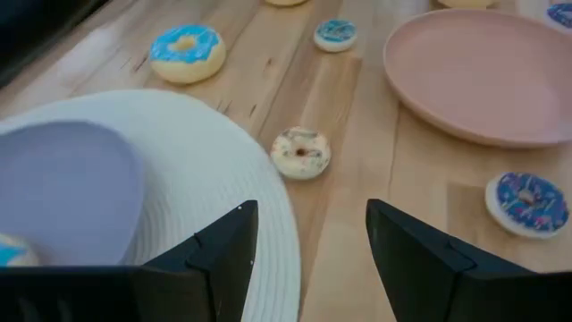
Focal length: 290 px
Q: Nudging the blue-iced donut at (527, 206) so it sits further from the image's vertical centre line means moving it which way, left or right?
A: right
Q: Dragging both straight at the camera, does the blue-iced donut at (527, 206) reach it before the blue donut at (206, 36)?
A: yes
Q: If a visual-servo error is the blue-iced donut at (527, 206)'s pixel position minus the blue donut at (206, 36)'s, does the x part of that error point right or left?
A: right
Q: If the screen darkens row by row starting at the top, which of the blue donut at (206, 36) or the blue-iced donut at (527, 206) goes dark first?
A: the blue donut
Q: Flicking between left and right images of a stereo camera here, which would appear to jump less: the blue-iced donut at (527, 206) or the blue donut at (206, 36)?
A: the blue donut
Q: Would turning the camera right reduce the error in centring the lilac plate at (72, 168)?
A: no
